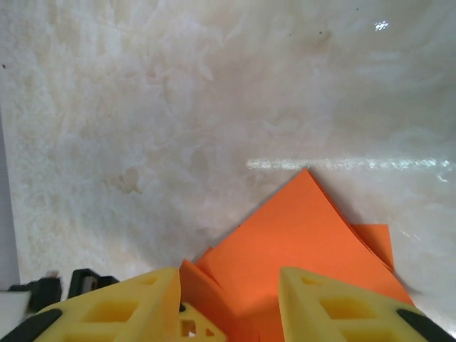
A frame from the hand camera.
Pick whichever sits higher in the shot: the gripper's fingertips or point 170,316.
the gripper's fingertips
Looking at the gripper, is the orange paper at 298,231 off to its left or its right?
right
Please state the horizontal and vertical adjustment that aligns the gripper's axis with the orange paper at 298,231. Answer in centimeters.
right 4.2 centimetres, down 3.1 centimetres
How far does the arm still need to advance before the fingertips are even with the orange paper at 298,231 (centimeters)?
about 6.7 centimetres
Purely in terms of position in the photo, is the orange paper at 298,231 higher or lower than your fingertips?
higher
